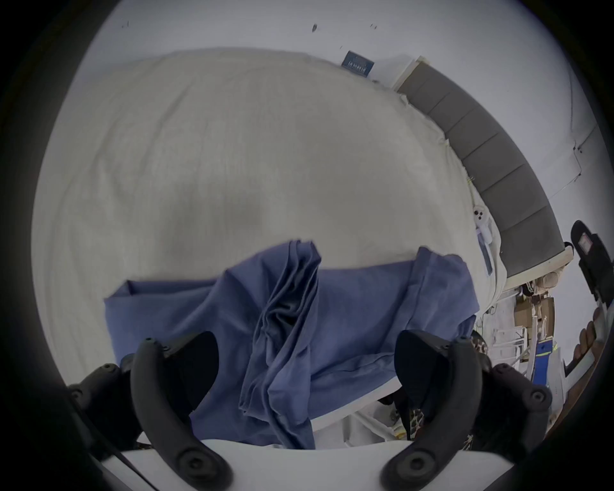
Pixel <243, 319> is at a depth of 13.9 cm.
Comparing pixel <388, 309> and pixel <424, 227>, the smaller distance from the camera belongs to pixel <388, 309>.
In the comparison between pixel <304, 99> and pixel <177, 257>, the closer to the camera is pixel <177, 257>.
